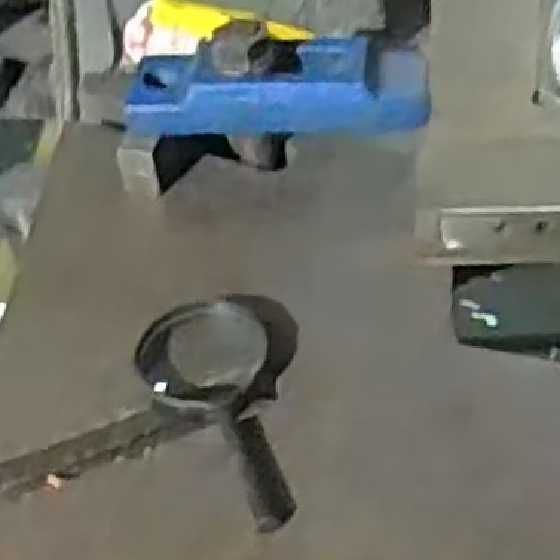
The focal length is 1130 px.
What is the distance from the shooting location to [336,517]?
46.0cm

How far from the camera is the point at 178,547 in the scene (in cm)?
45.9

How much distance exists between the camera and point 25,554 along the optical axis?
1.541 feet

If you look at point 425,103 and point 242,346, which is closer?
point 242,346

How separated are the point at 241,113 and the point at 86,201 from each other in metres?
0.09

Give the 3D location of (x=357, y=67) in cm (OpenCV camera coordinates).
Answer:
(4.1, -11.2, 59.4)

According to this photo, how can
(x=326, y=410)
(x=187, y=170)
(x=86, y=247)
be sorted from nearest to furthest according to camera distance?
1. (x=326, y=410)
2. (x=86, y=247)
3. (x=187, y=170)

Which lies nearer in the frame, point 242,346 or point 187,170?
point 242,346

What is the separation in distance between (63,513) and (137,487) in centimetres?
3.3

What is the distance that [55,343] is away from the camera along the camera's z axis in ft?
1.76

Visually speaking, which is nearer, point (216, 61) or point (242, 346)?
point (242, 346)

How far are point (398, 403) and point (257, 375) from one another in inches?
2.58

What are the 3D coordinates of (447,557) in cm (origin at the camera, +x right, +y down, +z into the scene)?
(6.6, 11.0, 44.5)

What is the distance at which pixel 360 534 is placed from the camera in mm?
455

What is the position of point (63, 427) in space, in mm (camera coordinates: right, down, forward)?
(-98, 67, 510)

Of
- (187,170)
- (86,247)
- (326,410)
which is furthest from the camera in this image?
(187,170)

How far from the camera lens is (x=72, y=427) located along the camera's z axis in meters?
0.51

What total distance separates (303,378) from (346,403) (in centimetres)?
2.5

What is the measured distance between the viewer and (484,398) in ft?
1.62

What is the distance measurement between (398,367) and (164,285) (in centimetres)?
12.6

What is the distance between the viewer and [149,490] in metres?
0.48

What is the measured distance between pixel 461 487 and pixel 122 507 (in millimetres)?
142

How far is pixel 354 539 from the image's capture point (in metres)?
0.45
